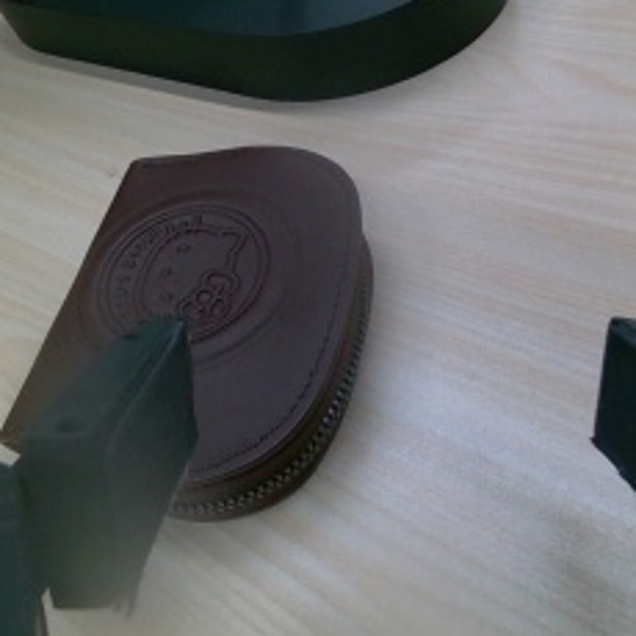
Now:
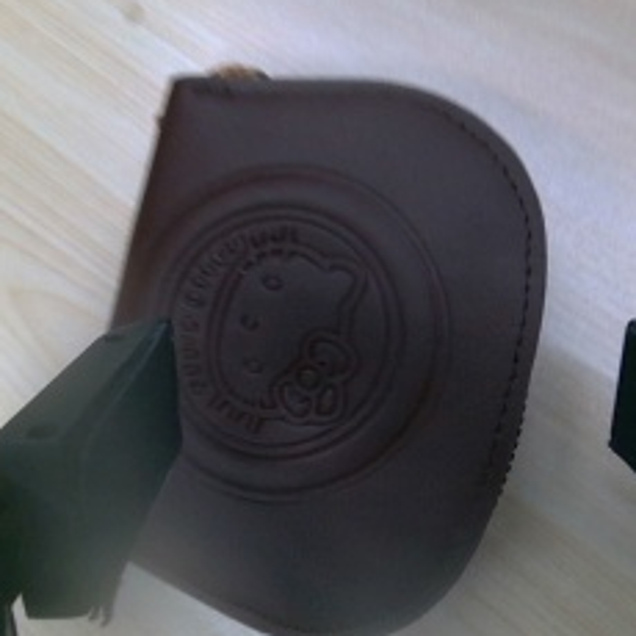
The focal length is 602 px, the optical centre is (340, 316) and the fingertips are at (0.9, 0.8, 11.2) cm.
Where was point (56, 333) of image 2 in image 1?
[18, 364]
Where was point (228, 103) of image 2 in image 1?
[162, 168]
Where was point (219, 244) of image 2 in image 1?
[148, 233]
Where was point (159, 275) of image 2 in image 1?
[102, 262]
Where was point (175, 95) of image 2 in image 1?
[129, 170]
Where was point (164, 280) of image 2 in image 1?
[106, 263]
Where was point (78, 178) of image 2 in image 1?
[55, 264]
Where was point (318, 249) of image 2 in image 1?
[216, 225]
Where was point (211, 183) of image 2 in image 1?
[144, 208]
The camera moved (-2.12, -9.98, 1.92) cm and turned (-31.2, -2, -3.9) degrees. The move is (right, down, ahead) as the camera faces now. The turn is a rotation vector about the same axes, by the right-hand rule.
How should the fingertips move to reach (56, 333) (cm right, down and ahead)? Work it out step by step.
In image 1: (18, 364)
Lens distortion: small
With the camera's turn undone = (18, 364) rotated by (31.2, 2, 3.9) degrees = (16, -9)
Parallax in y = -9 - 333 = -342 px
Pixels from centre = -9 - 316 = -325 px
Depth = (focal length · move down - pixels from centre · move ahead) / parallax = (602 · (-9.98) - (-325) · 1.92) / (-342) = (-6007.96 - (-624)) / (-342) = -5383.96 / (-342) = 15.7 cm
Right of the camera = (x - centre x) · depth / focal length = (56 - 340) · 15.7 / 602 = -7.4 cm
Down from the camera = (y - centre y) · depth / focal length = (333 - 316) · 15.7 / 602 = 0.4 cm
From the fingertips = (right, down, depth) - fingertips = (-7.4, 0.4, 15.7) - (0.9, 0.8, 11.2) = (-8.3, -0.4, 4.5) cm
If I closed now, would that point be between the fingertips? no
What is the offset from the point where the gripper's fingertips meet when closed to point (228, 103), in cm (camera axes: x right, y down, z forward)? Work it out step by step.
In image 1: (162, 168)
Lens distortion: small
With the camera's turn undone = (162, 168) rotated by (31.2, 2, 3.9) degrees = (151, -299)
Parallax in y = -299 - 103 = -402 px
Pixels from centre = -299 - 316 = -615 px
Depth = (focal length · move down - pixels from centre · move ahead) / parallax = (602 · (-9.98) - (-615) · 1.92) / (-402) = (-6007.96 - (-1180.8)) / (-402) = -4827.16 / (-402) = 12.0 cm
Right of the camera = (x - centre x) · depth / focal length = (228 - 340) · 12.0 / 602 = -2.2 cm
Down from the camera = (y - centre y) · depth / focal length = (103 - 316) · 12.0 / 602 = -4.2 cm
From the fingertips = (right, down, depth) - fingertips = (-2.2, -4.2, 12.0) - (0.9, 0.8, 11.2) = (-3.1, -5.0, 0.8) cm
If I closed now, would that point be between the fingertips? no
